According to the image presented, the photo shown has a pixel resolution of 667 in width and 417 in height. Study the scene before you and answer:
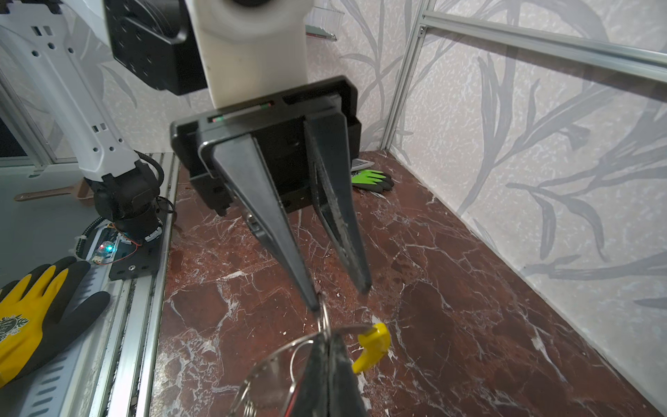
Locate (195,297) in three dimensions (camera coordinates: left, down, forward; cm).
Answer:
(22.0, 14.0, 39.9)

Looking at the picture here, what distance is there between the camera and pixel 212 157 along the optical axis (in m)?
0.11

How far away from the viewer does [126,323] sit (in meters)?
0.36

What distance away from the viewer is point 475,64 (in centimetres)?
59.8

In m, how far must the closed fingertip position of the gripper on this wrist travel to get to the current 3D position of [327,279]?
0.37

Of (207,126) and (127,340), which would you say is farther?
(127,340)

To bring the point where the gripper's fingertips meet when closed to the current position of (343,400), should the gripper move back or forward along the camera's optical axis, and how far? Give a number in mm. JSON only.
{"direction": "back", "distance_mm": 33}

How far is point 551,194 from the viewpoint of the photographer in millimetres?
492

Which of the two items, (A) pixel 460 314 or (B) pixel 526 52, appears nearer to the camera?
(A) pixel 460 314

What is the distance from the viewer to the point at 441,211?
0.67 m

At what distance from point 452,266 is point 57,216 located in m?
0.84

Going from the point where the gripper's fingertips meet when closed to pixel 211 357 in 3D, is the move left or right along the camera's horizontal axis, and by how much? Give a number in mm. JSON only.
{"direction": "left", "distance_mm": 164}

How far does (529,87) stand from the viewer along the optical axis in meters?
0.50

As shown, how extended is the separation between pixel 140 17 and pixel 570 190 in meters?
0.69

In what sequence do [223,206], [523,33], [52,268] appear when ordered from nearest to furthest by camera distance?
[223,206]
[52,268]
[523,33]

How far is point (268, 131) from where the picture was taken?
0.379 feet

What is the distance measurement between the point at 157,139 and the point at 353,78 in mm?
618

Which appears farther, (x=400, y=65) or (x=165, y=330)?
(x=400, y=65)

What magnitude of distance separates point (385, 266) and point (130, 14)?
49.0 cm

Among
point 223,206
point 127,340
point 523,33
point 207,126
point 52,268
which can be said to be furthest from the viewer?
point 523,33

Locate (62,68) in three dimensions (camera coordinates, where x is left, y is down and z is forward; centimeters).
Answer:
(32.3, -16.3, 28.9)

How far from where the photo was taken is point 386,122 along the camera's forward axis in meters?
0.90

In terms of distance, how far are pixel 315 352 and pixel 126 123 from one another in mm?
810

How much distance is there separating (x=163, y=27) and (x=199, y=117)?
0.310ft

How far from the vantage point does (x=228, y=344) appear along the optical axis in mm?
355

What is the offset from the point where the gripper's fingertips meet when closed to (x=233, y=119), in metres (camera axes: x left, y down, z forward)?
(0.045, -0.093, 0.024)

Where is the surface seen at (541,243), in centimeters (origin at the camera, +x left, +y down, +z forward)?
(-47.8, 6.8, 51.7)
